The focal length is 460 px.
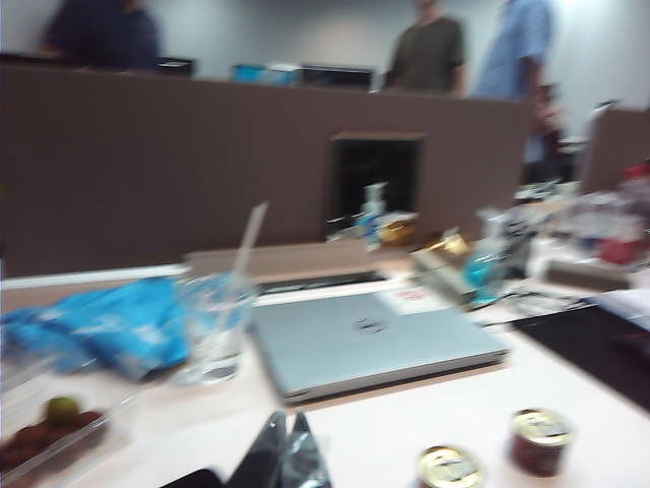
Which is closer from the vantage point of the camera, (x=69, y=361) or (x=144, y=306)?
(x=69, y=361)

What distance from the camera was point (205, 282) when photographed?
0.558 metres

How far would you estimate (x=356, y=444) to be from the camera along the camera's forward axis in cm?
46.7

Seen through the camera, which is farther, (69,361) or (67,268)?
(67,268)

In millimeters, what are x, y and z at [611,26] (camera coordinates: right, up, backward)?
(2632, 2065, -4365)

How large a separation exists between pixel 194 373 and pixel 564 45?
17.273 ft

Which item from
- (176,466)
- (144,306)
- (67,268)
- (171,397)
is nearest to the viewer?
(176,466)

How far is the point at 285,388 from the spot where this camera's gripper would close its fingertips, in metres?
0.437

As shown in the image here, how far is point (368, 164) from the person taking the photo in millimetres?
929

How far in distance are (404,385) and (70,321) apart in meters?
0.427

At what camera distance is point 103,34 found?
6.195 feet

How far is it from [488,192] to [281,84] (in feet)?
1.811

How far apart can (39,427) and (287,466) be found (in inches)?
17.39

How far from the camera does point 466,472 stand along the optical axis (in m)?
0.393

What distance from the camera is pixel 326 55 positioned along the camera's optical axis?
15.175 ft

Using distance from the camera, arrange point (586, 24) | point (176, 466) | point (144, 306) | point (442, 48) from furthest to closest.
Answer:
point (586, 24) > point (442, 48) > point (144, 306) > point (176, 466)

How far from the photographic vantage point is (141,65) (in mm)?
2039

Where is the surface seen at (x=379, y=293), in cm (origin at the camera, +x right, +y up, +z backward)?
(7.7, -8.1, -77.9)

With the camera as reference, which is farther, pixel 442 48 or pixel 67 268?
pixel 442 48

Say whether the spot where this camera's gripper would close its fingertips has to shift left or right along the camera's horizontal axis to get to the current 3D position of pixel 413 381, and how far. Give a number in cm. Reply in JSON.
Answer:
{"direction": "right", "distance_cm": 10.9}

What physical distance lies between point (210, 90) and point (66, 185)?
10.89 inches

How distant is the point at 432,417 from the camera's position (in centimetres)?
51.4

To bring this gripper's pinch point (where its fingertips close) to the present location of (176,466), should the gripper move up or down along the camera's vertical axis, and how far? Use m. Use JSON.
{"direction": "down", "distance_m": 0.165}

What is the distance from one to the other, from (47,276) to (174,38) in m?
3.988

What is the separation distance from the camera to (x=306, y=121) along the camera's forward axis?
0.855m

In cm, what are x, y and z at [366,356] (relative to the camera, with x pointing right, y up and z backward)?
(4.1, -14.1, -58.6)

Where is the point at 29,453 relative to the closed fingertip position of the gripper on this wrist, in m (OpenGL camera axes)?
(-0.250, -0.140, -0.298)
